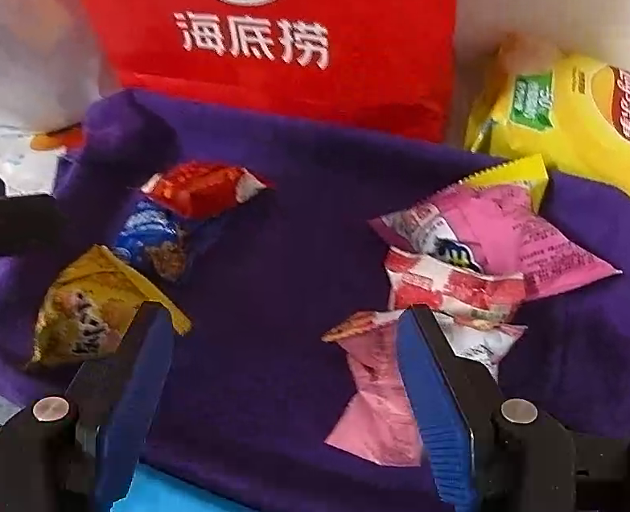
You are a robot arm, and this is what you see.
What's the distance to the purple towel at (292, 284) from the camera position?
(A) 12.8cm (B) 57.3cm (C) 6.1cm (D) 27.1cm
D
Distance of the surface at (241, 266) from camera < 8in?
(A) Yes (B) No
B
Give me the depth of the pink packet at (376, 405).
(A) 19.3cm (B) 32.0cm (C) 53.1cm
A
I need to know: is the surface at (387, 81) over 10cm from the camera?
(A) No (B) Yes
B
